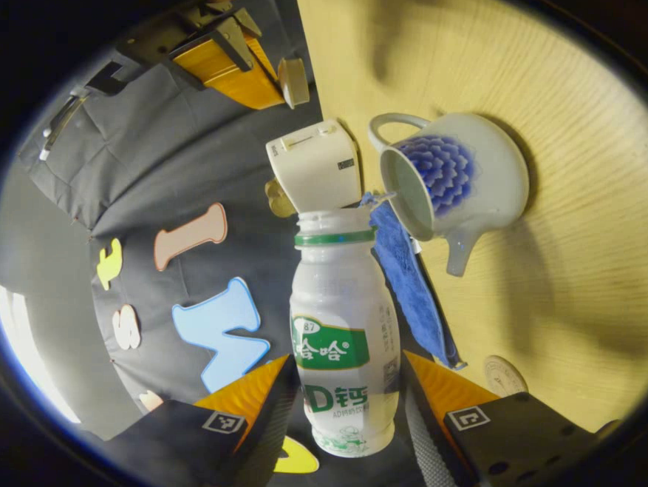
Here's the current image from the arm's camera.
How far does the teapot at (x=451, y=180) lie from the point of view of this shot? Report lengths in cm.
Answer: roughly 9.5 cm
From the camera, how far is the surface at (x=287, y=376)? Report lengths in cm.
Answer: roughly 10.9 cm
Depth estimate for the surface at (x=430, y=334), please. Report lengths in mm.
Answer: roughly 343 mm
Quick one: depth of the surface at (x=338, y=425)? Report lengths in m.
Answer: roughly 0.090 m
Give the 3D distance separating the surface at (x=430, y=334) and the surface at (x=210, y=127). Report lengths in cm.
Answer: roughly 76.3 cm
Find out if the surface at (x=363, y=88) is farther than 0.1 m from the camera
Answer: yes
